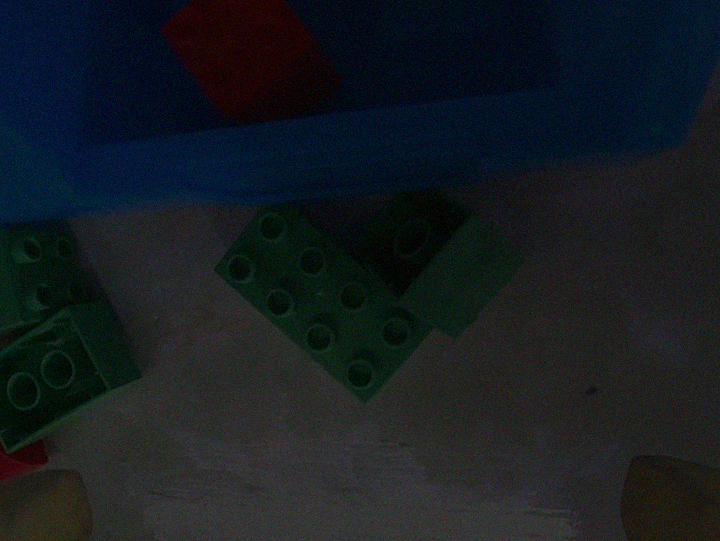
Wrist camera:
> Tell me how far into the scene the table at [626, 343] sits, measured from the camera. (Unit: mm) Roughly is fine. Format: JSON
{"result_mm": 172}
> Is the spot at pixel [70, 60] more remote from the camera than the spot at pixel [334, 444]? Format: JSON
{"result": false}
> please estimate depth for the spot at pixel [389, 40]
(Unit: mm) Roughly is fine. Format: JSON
{"result_mm": 177}
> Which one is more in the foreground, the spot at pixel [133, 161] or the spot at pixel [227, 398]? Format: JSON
{"result": "spot at pixel [133, 161]"}
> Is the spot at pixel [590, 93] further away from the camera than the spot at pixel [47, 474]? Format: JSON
{"result": true}
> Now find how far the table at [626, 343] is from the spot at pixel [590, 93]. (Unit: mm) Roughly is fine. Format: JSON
{"result_mm": 87}
